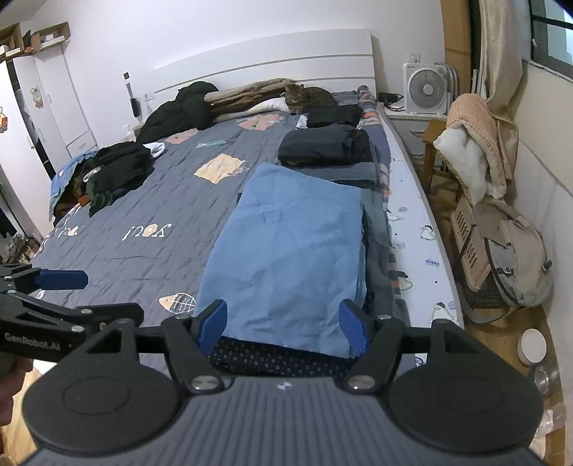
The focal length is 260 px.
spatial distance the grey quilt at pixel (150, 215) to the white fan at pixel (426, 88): 162 cm
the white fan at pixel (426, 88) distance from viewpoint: 127 cm
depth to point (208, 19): 132 cm
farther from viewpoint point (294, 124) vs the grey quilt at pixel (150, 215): Point (294, 124)
